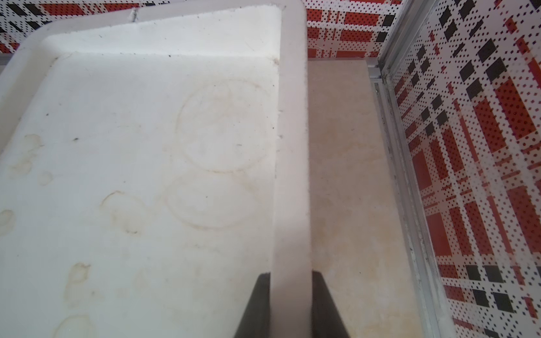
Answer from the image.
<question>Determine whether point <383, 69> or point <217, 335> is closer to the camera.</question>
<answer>point <217, 335></answer>
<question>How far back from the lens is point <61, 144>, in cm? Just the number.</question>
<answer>14.8</answer>
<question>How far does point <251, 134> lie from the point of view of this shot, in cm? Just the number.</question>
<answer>13.4</answer>
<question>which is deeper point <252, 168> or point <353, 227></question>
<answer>point <353, 227></answer>
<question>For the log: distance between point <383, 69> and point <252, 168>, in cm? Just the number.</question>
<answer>52.2</answer>
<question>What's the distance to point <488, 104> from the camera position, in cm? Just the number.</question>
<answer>28.0</answer>
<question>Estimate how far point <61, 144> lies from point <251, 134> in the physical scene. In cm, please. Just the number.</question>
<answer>12.2</answer>
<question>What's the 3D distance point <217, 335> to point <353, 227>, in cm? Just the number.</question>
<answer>31.3</answer>
